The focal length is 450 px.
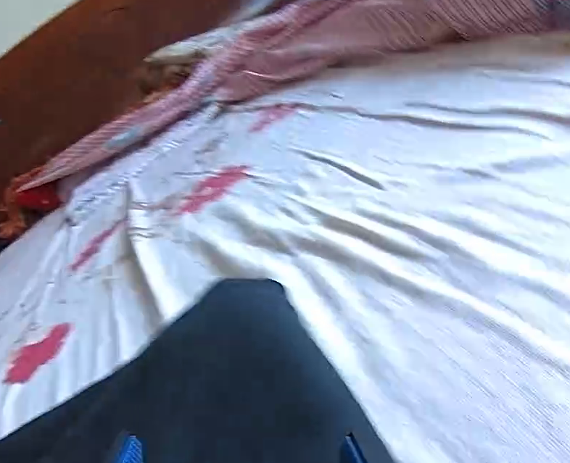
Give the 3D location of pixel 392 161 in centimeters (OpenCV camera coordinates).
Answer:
(9.1, -6.2, 37.3)

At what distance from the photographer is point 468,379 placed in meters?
0.170

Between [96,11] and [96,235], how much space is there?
4.843 feet

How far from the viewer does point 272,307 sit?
22.1 centimetres

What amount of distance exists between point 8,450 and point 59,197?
119.1 cm

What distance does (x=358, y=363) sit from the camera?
207mm

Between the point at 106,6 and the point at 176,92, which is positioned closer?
the point at 176,92

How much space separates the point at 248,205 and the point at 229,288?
0.206 m

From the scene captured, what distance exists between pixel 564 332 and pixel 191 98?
106.8cm

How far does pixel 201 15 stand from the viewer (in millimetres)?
1828

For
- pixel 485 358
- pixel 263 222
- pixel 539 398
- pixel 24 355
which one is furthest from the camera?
pixel 24 355

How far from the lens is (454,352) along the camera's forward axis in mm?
185

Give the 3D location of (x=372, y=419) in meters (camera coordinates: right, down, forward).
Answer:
(0.039, 0.078, 0.176)

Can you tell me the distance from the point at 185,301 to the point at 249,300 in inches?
4.93

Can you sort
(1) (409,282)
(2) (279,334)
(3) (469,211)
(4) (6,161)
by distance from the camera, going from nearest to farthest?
(2) (279,334), (1) (409,282), (3) (469,211), (4) (6,161)

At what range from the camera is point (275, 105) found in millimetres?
770

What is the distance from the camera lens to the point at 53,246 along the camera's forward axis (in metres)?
0.836

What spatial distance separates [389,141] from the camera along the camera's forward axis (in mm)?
412

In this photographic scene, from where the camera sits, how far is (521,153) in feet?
0.959

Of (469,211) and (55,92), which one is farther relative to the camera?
(55,92)

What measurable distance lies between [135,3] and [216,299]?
6.323ft

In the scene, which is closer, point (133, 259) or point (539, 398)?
point (539, 398)

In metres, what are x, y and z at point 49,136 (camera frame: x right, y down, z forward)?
(-0.953, -0.442, 1.662)
